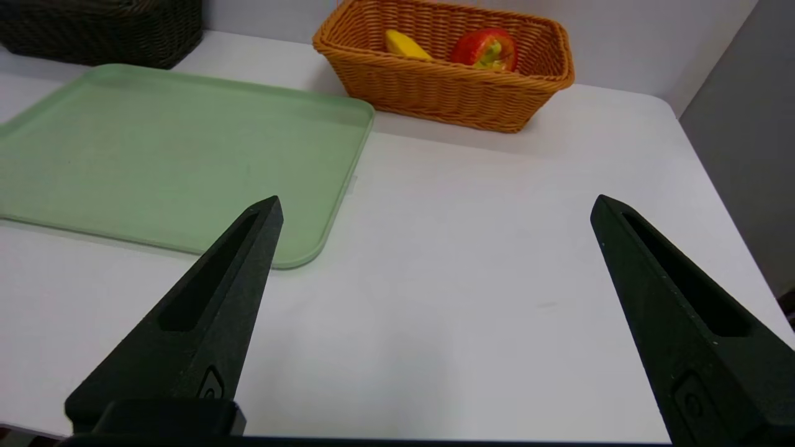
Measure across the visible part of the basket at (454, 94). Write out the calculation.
Actual size ≈ 28.1 cm
Edge pixels: (313, 44), (573, 81)
Size in pixels = sqrt((573 - 313)^2 + (81 - 44)^2) = 263 px
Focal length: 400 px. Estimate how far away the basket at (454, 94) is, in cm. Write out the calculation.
Depth = focal length * actual size / size in pixels = 400 * 28.1 / 263 = 42.7 cm
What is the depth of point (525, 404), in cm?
27.7
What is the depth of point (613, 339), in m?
0.316
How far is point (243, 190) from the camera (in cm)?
40.3
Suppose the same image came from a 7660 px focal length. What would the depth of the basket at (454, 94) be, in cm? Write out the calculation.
Depth = focal length * actual size / size in pixels = 7660 * 28.1 / 263 = 818.4 cm
